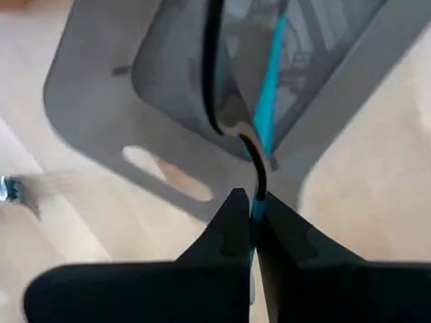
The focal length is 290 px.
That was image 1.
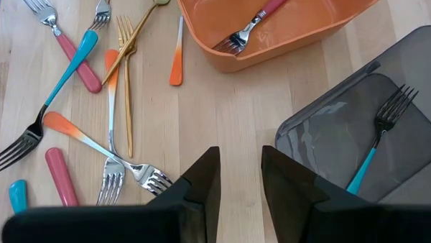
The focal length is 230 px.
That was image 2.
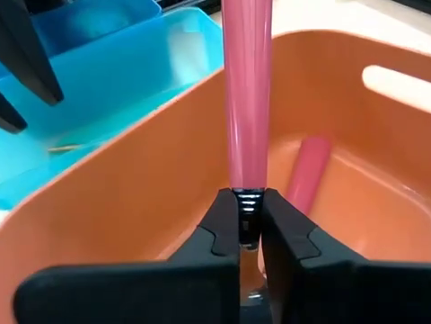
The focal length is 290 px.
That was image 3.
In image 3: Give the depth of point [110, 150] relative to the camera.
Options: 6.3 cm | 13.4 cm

13.4 cm

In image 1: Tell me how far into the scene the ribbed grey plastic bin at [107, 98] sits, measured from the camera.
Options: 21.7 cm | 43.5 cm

21.7 cm

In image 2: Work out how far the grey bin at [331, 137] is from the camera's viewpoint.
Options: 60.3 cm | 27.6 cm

27.6 cm

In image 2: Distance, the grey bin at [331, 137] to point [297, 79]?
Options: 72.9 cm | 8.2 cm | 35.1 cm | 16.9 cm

8.2 cm

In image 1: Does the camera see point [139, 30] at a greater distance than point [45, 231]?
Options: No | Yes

No

